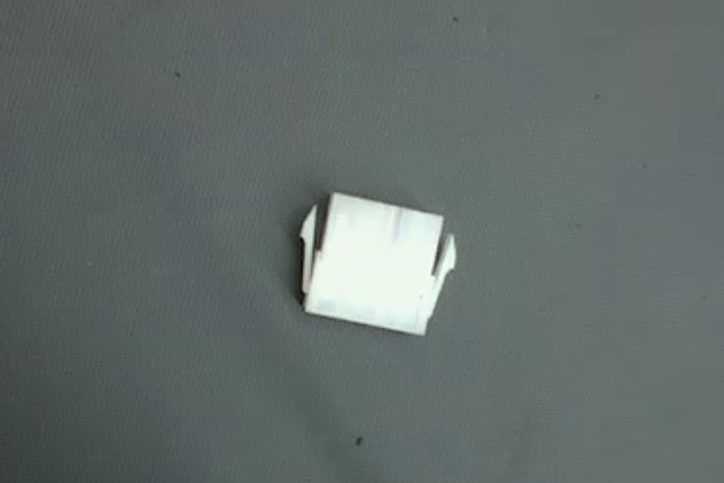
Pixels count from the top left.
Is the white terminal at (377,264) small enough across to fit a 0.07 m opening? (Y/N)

Y

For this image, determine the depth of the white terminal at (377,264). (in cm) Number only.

23.3

